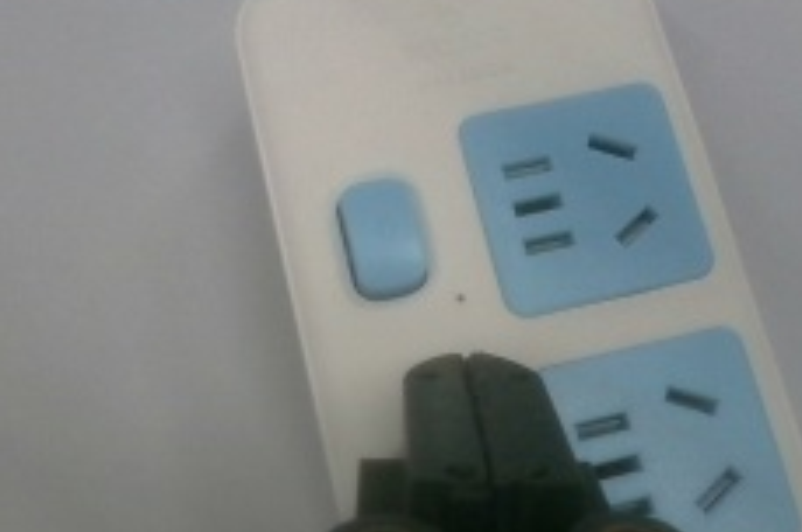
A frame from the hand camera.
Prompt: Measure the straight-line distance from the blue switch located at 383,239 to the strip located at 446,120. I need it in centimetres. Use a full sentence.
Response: The distance separating the blue switch located at 383,239 and the strip located at 446,120 is roughly 2.3 centimetres.

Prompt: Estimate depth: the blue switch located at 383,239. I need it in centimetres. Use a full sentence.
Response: In this image, the depth of the blue switch located at 383,239 is roughly 11.5 centimetres.

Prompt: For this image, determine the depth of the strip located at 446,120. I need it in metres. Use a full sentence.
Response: From the lens, the strip located at 446,120 is about 0.120 metres away.

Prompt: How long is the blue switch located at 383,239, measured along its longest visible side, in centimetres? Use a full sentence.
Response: At its longest, the blue switch located at 383,239 measures roughly 1.9 centimetres.

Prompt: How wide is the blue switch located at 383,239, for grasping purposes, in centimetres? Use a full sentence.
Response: The real width of the blue switch located at 383,239 is roughly 1.3 centimetres.

